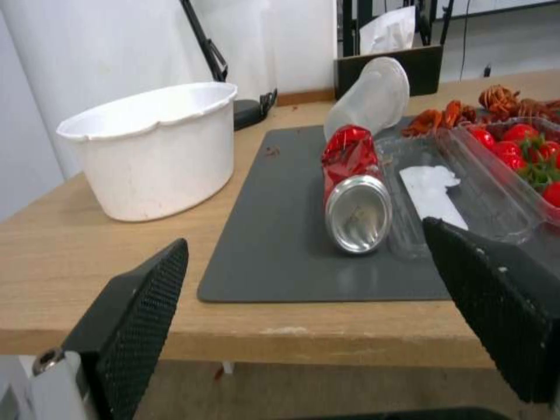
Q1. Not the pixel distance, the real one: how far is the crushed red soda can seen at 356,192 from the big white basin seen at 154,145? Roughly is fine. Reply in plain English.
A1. From the crushed red soda can seen at 356,192 to the big white basin seen at 154,145 it is 217 mm.

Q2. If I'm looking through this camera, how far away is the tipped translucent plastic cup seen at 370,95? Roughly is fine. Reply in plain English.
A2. From the look of it, the tipped translucent plastic cup seen at 370,95 is 436 mm from the camera.

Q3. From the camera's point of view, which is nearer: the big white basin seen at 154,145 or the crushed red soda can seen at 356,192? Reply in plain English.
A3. In the comparison between the big white basin seen at 154,145 and the crushed red soda can seen at 356,192, the closer to the camera is the crushed red soda can.

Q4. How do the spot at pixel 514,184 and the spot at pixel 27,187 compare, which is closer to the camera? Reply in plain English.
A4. Between the spot at pixel 514,184 and the spot at pixel 27,187, the one more in the foreground is the spot at pixel 514,184.

